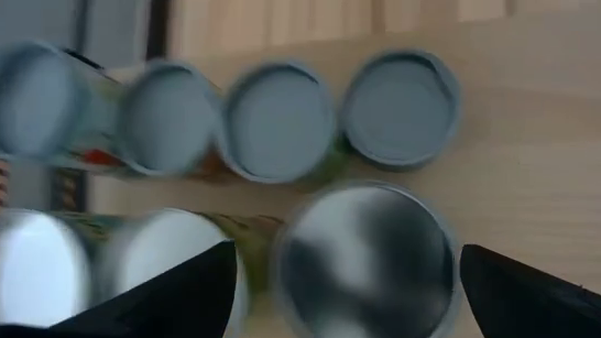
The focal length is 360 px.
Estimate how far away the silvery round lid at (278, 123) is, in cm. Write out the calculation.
Real span ≈ 6.3 cm
Edge pixels: (278, 63), (278, 182)
Span in pixels = 182 - 63 = 119 px
Depth = focal length × real span / span in pixels = 360 × 6.3 / 119 = 19.1 cm
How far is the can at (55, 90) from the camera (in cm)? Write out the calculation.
Real span ≈ 6.1 cm
Edge pixels: (45, 163), (61, 50)
Span in pixels = √((61 - 45)² + (163 - 50)²) = 114 px
Depth = focal length × real span / span in pixels = 360 × 6.1 / 114 = 19.3 cm
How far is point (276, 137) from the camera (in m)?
0.182
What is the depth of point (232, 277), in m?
0.099
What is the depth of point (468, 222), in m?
0.213
